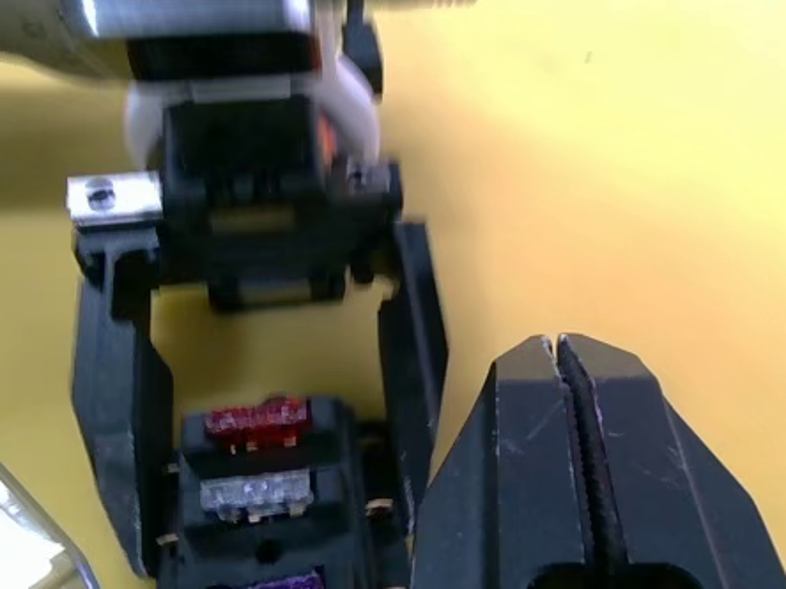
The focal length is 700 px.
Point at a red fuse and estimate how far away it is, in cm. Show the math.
Position in the image: (277, 421)
Edges: (206, 430), (310, 420)
Apparent size = sqrt((310 - 206)^2 + (430 - 420)^2) = 104 px
Real size ≈ 1.8 cm
Depth = focal length * real size / apparent size = 700 * 1.8 / 104 = 12.1 cm
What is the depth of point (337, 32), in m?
0.187
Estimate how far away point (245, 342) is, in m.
0.179
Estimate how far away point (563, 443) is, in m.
0.068
